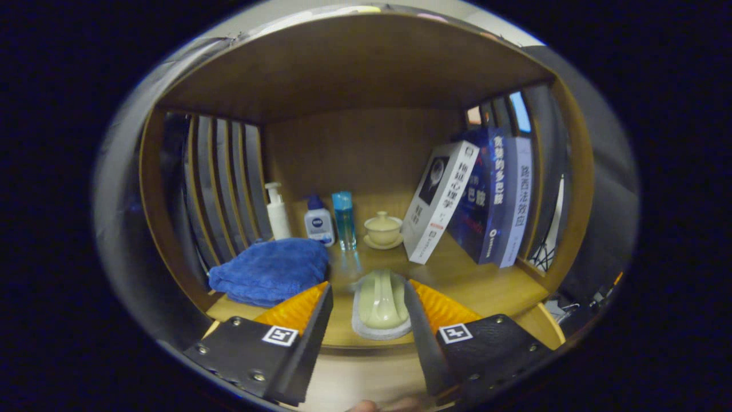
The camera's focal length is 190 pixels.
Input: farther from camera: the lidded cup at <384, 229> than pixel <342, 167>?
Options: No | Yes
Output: No
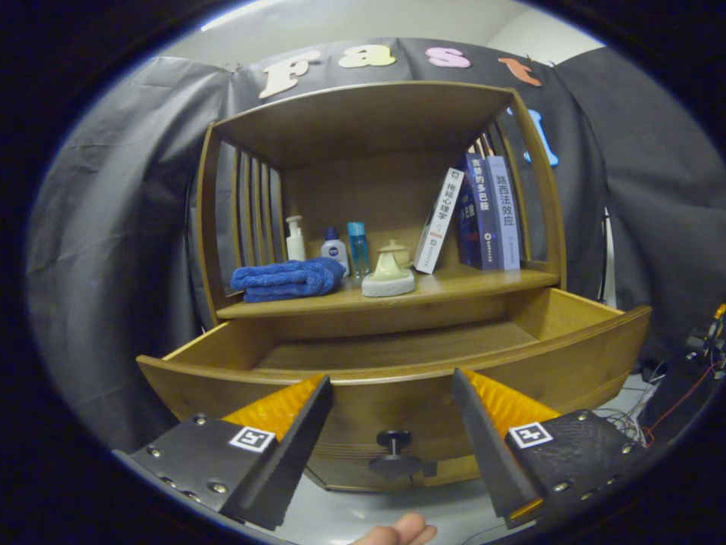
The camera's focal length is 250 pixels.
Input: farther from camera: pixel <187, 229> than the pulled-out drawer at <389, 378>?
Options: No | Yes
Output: Yes
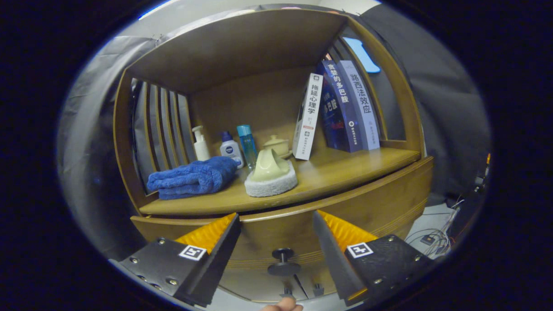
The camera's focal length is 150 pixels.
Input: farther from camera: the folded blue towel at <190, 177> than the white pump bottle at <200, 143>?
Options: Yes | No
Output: No
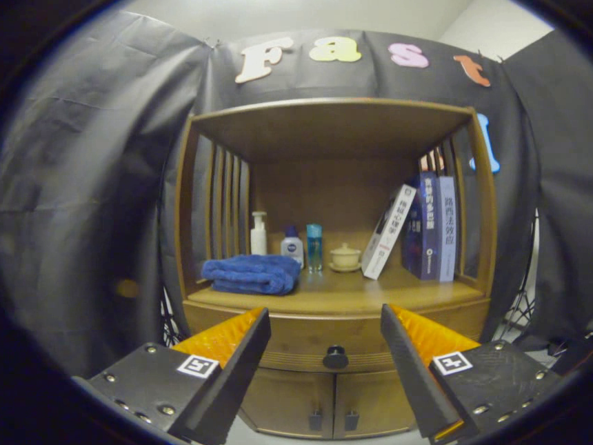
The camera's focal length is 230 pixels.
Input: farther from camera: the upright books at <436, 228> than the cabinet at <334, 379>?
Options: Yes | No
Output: Yes
